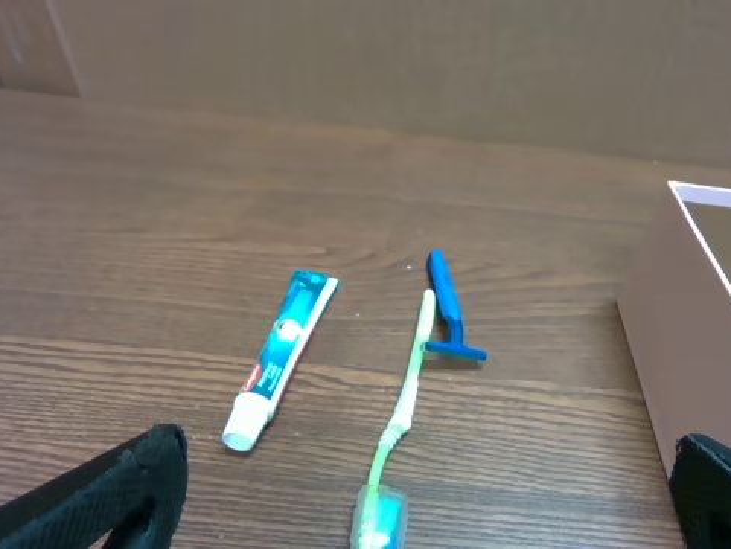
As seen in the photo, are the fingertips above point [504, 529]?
yes
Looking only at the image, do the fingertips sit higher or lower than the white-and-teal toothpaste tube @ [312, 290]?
lower
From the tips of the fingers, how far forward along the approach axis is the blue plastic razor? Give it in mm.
191 mm
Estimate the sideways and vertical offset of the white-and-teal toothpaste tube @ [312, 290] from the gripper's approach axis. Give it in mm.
left: 84 mm, down: 86 mm
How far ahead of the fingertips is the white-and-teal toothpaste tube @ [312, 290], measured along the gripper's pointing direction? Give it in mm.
231 mm
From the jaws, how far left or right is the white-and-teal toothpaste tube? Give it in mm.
left: 84 mm
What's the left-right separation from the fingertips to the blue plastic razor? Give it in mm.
right: 10 mm
